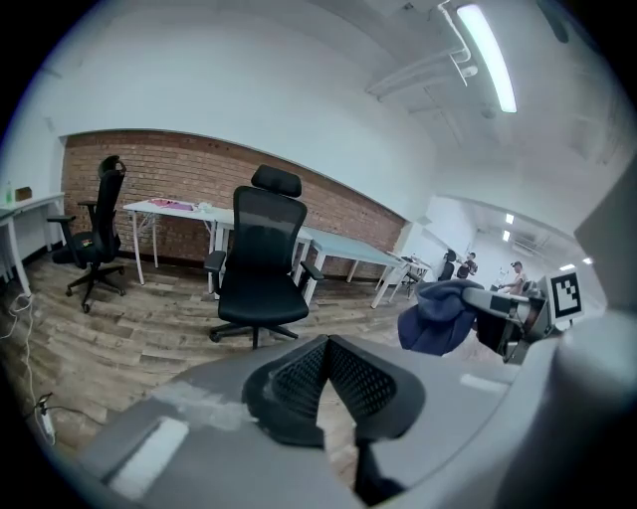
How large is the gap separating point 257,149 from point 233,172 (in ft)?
1.110

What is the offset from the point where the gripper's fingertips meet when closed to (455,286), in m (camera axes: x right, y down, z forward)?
(0.204, -0.014, 0.083)

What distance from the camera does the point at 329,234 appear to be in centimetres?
193.9

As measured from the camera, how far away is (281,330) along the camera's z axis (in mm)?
1059

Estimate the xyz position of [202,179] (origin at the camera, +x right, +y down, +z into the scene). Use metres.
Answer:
(-1.214, -0.838, 1.148)

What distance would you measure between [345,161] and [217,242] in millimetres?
1602

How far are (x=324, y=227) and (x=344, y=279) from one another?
3.410ft

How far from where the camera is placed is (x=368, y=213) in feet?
7.172

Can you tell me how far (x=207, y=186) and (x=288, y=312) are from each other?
1.502 metres

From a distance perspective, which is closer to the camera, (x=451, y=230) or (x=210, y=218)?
(x=210, y=218)

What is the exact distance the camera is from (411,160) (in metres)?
1.911

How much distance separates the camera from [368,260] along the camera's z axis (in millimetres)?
1459

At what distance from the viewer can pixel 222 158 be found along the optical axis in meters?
1.146

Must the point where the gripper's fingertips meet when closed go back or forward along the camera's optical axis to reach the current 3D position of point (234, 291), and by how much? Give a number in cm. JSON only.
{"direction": "forward", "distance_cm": 64.7}

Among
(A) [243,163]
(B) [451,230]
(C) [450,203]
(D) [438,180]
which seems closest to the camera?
(A) [243,163]

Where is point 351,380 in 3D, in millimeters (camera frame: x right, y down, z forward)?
(18, 74, 79)

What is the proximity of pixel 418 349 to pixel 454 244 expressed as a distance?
5.283 metres

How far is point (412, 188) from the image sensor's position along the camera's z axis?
2162 millimetres

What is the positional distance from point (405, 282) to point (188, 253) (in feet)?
12.819

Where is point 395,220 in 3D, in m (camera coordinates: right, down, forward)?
(1.300, -0.766, 2.488)

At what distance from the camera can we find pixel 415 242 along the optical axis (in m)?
2.714

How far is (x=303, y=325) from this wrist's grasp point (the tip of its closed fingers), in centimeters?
134.8

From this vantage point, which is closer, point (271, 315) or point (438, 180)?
point (271, 315)

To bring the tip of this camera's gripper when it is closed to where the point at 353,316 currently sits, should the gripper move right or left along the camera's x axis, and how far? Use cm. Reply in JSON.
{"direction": "right", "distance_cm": 35.5}

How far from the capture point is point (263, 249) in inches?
38.76

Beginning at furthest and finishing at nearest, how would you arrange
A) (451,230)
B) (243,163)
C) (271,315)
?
(451,230)
(243,163)
(271,315)

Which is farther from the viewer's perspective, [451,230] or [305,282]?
[451,230]
